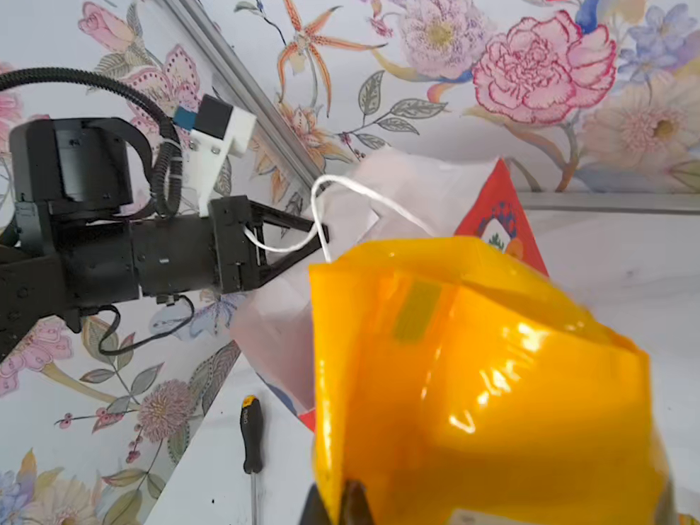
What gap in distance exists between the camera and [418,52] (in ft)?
1.905

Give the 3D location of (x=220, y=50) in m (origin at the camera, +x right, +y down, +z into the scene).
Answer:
(-0.204, -0.311, 0.719)

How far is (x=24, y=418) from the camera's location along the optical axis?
601 millimetres

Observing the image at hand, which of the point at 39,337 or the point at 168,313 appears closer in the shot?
the point at 39,337

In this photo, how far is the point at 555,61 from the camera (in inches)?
20.21

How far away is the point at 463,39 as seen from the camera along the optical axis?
0.542m

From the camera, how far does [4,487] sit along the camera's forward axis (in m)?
0.593

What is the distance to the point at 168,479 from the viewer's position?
0.759m

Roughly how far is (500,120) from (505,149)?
0.156 ft

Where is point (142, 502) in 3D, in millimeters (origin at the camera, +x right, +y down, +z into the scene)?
(-319, 342, 731)

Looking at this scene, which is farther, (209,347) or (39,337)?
(209,347)

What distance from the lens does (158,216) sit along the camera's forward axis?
0.356 metres

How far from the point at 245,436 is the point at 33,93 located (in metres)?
0.486

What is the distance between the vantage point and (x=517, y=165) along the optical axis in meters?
0.651

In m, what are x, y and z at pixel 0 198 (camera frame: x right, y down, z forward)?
(-0.422, -0.073, 0.551)

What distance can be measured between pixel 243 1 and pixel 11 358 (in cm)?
53.2

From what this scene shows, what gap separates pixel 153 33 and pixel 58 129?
17.36 inches

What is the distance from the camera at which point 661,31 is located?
17.48 inches

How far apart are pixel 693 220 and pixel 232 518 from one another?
2.025 ft

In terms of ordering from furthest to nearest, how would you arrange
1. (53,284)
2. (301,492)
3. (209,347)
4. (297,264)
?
(209,347) > (301,492) > (297,264) > (53,284)

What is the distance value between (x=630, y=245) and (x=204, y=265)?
456 millimetres

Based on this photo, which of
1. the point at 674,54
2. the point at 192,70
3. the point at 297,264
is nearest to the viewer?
the point at 297,264

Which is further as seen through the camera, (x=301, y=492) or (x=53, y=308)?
(x=301, y=492)
